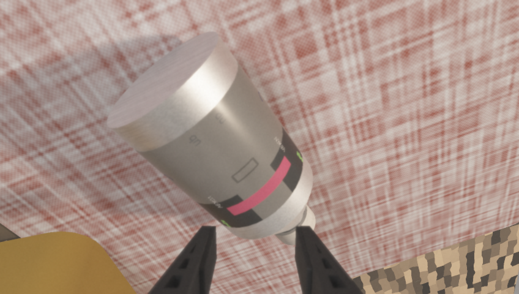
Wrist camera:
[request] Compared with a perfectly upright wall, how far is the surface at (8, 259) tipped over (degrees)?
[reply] 0
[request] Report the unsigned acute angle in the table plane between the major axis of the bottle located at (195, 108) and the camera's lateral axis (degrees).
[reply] 58
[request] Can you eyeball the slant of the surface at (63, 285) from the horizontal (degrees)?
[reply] 90
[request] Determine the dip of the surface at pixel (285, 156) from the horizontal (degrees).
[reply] 58
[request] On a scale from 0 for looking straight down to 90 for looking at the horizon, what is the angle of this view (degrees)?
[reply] 37
